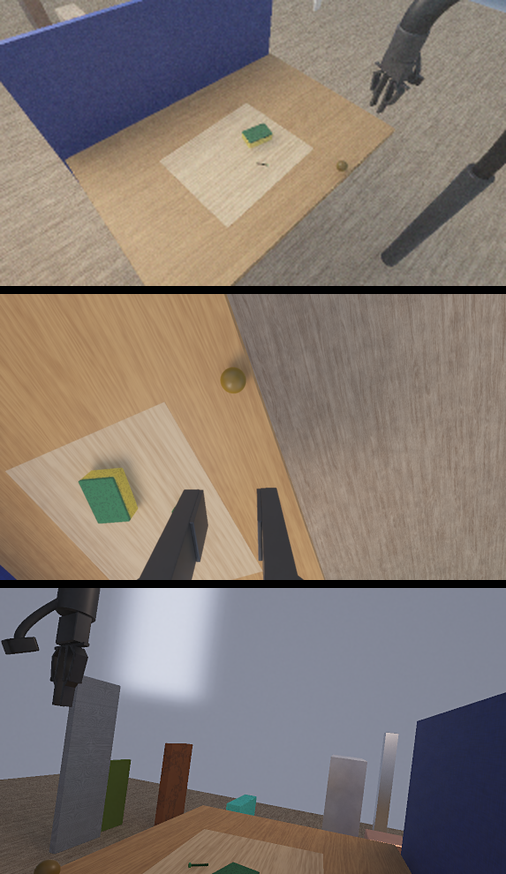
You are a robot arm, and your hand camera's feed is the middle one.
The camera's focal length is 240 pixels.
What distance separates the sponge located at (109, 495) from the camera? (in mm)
436 millimeters.
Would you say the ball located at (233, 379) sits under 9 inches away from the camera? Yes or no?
No.
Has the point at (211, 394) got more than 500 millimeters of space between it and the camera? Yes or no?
No.
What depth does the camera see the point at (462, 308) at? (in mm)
1072 millimeters.
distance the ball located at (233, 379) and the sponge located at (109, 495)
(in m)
0.313 meters.
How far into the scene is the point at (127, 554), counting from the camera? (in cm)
54.8 centimeters.
